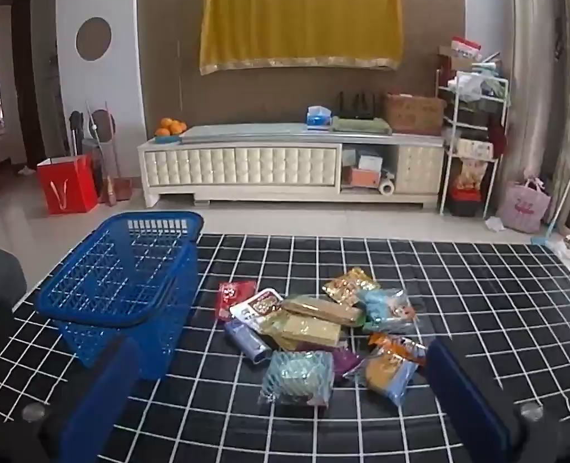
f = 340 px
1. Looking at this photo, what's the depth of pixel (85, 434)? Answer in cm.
The depth is 6.5 centimetres.
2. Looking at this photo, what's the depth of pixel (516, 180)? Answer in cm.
The depth is 169.8 centimetres.
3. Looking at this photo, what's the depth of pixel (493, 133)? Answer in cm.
The depth is 163.8 centimetres.
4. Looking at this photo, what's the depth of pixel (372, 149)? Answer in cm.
The depth is 183.2 centimetres.
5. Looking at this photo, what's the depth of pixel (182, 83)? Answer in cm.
The depth is 199.3 centimetres.
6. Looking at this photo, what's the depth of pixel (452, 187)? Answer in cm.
The depth is 179.1 centimetres.
